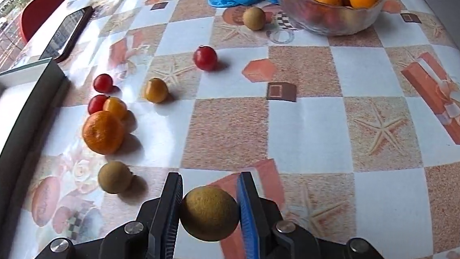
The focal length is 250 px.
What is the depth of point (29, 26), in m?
0.802
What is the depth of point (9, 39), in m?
2.596
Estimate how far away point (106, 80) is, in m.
0.250
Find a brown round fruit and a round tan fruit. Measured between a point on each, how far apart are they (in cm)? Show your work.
Brown round fruit: pixel (113, 178), depth: about 17.3 cm
Round tan fruit: pixel (208, 211), depth: about 9.8 cm
Offset in the image plane: about 7.1 cm
Depth offset = 17.3 - 9.8 = 7.5 cm
Straight-line distance = sqrt(offset in the image plane^2 + depth offset^2) = sqrt(7.1^2 + 7.5^2) = 10.3 cm
